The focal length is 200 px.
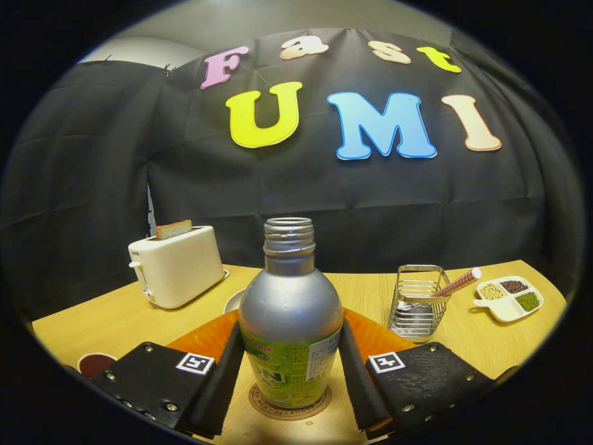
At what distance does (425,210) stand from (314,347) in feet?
2.019

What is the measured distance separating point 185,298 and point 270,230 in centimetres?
37.9

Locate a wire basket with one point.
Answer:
(417, 303)

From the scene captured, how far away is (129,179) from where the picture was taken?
745 mm

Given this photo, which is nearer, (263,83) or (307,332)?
(307,332)

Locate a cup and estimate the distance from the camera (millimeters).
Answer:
(233,301), 341 millimeters

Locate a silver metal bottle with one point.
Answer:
[290,290]

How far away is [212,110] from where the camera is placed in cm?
72.7

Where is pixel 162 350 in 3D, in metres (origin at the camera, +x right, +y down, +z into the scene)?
(-0.065, 0.070, 0.061)

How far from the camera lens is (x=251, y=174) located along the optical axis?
2.288 feet

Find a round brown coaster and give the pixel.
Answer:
[289, 414]

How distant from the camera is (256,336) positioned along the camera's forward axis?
9.1 centimetres

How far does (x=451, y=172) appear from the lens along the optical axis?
1.642 feet

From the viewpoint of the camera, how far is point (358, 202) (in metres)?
0.606

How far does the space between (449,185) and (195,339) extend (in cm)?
72.8

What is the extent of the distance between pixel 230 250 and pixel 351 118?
2.317ft

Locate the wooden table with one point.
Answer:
(104,321)

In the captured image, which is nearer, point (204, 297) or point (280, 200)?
point (204, 297)

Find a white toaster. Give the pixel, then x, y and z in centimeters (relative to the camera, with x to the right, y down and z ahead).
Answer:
(178, 266), at (-24.5, 10.2, 35.9)

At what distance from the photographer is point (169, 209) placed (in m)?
0.842

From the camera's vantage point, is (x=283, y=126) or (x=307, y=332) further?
(x=283, y=126)

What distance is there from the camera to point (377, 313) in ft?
0.906

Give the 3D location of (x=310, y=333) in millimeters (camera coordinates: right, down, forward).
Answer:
(7, 64, 88)
